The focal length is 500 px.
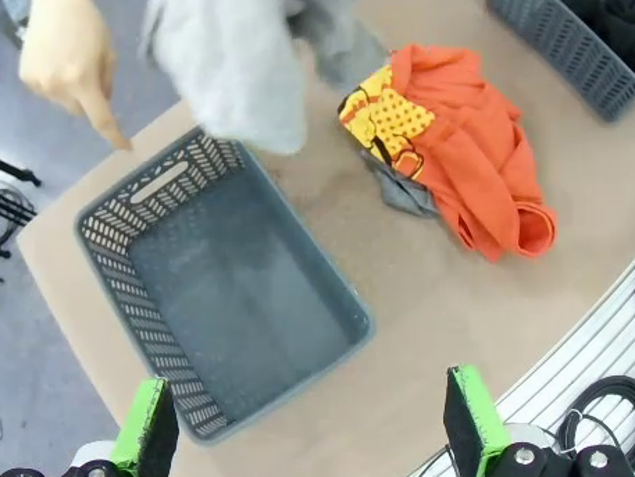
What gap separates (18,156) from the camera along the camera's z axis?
1734mm

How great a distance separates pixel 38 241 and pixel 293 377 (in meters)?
0.429

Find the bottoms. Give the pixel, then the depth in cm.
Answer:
[628,11], 53.2 cm

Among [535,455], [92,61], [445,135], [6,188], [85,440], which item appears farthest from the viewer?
[6,188]

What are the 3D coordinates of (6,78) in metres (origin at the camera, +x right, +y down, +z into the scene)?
(-1.362, -0.703, 1.843)

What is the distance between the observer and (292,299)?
62.3 centimetres

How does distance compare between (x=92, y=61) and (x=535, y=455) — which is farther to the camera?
(x=92, y=61)

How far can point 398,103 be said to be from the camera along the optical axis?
1.910 ft

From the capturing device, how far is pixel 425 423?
57.7cm

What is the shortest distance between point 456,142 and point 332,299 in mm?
238

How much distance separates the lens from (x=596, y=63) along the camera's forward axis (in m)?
0.575

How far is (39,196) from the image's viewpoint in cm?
168.0

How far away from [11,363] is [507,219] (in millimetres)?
1697

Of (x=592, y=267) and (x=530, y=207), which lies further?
(x=592, y=267)

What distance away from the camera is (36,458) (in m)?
1.444

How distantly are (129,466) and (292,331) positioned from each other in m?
0.519

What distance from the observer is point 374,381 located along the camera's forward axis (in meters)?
0.595

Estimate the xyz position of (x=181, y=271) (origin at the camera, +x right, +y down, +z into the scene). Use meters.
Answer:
(-0.177, 0.044, 0.642)
